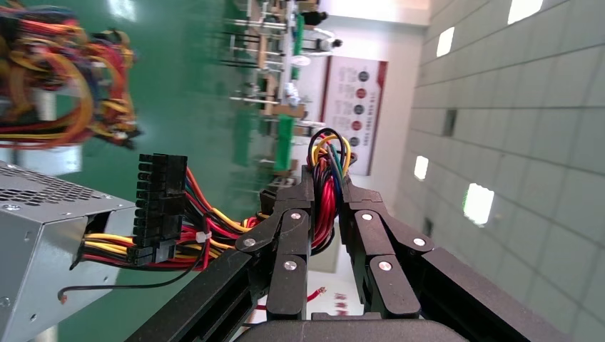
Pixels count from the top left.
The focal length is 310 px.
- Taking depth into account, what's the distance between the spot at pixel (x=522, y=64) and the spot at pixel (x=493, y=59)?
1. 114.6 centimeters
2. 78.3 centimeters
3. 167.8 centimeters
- 2.
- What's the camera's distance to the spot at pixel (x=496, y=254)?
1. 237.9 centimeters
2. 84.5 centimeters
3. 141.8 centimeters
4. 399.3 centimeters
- 4.
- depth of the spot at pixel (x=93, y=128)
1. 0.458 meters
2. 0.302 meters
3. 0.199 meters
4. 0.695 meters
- 2.
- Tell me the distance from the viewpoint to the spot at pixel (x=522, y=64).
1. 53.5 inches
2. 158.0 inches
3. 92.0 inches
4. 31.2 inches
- 2.
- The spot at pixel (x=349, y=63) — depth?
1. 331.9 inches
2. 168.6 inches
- 1.
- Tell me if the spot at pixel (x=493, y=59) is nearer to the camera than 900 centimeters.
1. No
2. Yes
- 2.
